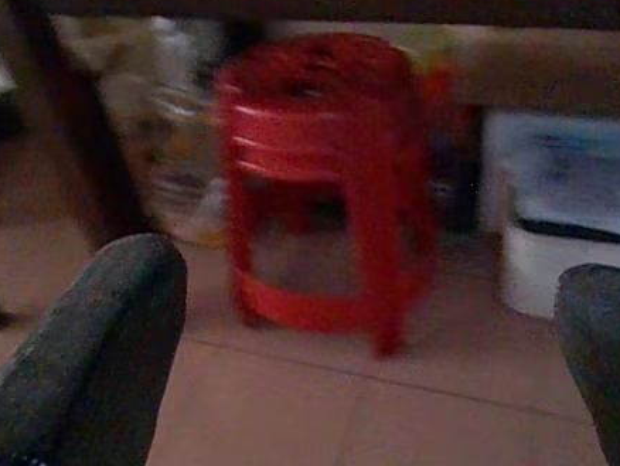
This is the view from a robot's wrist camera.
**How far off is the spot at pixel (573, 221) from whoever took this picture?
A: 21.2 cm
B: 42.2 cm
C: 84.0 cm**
C

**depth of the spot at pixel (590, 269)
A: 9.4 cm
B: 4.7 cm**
A

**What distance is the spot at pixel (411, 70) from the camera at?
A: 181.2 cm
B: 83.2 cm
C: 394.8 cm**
B

